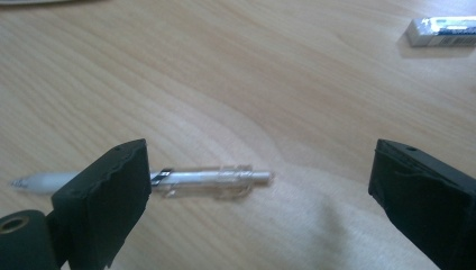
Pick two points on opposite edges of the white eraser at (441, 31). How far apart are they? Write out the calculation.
Real size ≈ 2.0 cm
Opposite edges: (441, 17), (441, 45)
Size in the image = 45 - 17 = 28 px
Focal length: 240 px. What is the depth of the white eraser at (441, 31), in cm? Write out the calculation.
Depth = focal length * real size / size in the image = 240 * 2.0 / 28 = 17.1 cm
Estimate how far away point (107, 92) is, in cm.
17.4
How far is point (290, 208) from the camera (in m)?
0.13
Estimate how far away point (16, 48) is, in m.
0.20
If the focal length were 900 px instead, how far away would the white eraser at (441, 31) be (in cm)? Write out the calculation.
Depth = focal length * real size / size in the image = 900 * 2.0 / 28 = 64.3 cm
